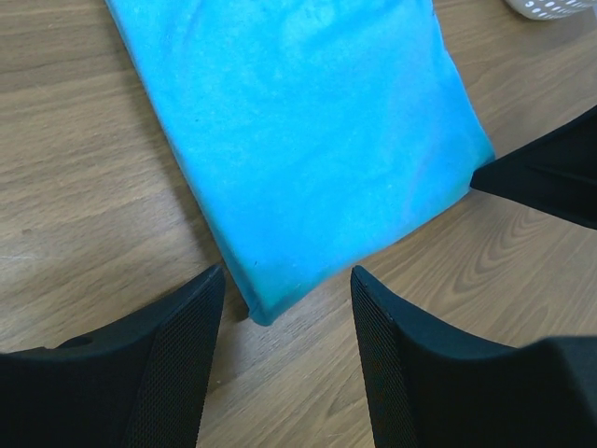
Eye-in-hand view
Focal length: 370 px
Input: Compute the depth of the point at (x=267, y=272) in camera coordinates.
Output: Measured from the camera, the point at (x=267, y=272) is 16.7 centimeters away.
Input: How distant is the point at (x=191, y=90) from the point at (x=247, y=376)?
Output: Straight-line distance, the point at (x=247, y=376) to the point at (x=191, y=90): 13.5 centimeters.
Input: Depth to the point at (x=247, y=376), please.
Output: The point at (x=247, y=376) lies at roughly 17.2 centimeters from the camera.
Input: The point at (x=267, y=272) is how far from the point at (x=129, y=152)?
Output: Measured point to point, the point at (x=129, y=152) and the point at (x=267, y=272) are 8.0 centimeters apart.
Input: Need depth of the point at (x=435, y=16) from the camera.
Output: The image puts the point at (x=435, y=16) at a depth of 25.2 centimeters.
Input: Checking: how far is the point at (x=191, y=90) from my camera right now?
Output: The camera is separated from the point at (x=191, y=90) by 16.5 centimeters.
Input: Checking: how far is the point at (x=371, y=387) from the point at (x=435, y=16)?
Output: Between the point at (x=371, y=387) and the point at (x=435, y=16), the distance is 25.4 centimeters.
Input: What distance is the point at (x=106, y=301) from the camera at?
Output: The camera is separated from the point at (x=106, y=301) by 14.7 centimeters.
